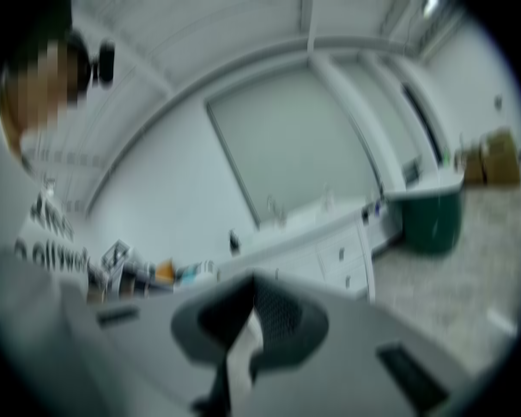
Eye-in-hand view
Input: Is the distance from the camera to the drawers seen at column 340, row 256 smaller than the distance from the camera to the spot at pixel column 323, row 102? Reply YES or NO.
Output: YES
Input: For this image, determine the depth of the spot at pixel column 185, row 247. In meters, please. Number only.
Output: 1.36
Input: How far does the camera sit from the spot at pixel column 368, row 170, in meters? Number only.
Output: 1.25
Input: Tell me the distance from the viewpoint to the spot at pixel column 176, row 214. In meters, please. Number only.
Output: 1.34
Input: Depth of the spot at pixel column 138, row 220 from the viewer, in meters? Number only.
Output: 1.43
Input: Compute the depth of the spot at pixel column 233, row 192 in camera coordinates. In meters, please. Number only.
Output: 1.25
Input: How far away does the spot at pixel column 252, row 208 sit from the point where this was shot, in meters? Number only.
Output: 1.43
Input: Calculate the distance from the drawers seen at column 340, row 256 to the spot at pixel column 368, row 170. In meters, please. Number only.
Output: 1.19
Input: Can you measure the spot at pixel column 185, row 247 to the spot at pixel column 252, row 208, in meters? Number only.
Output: 0.92
